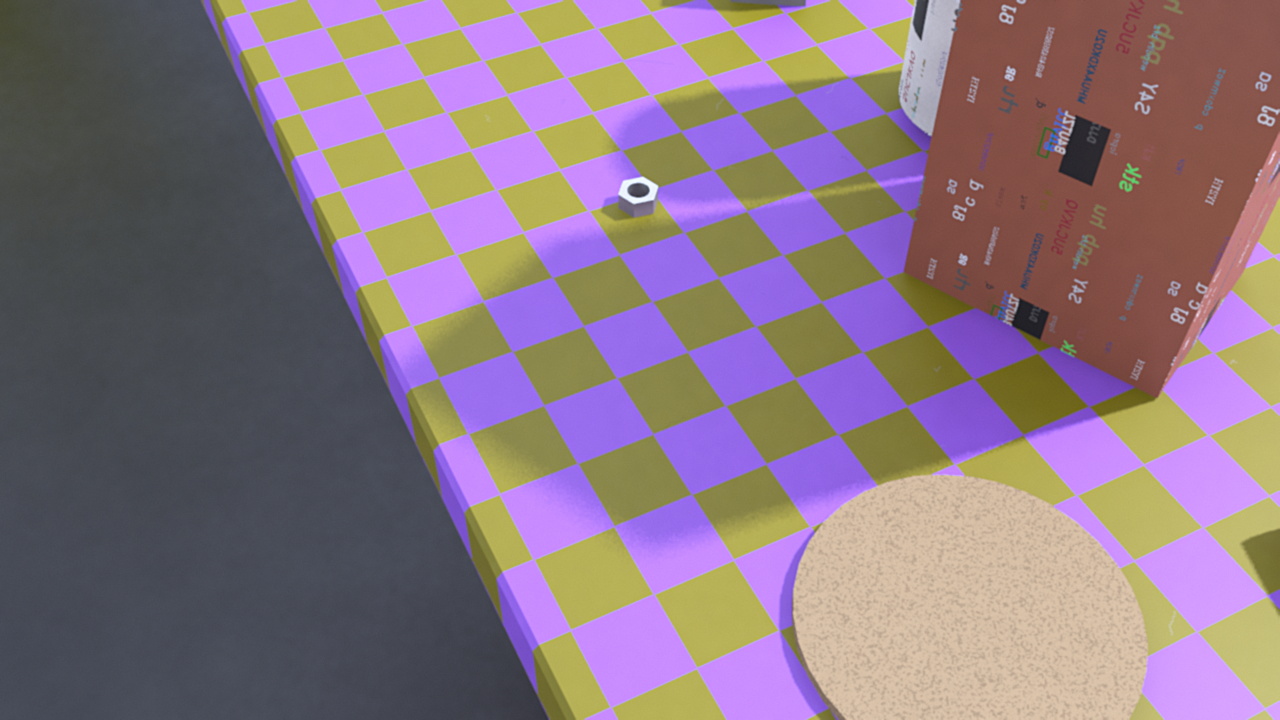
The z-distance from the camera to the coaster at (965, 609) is 14 inches.
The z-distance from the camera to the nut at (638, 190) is 19 inches.
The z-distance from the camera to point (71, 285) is 57 inches.
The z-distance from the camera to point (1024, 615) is 14 inches.
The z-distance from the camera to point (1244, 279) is 18 inches.
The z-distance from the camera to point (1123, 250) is 15 inches.
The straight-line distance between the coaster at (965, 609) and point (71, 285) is 52 inches.
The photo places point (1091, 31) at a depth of 14 inches.
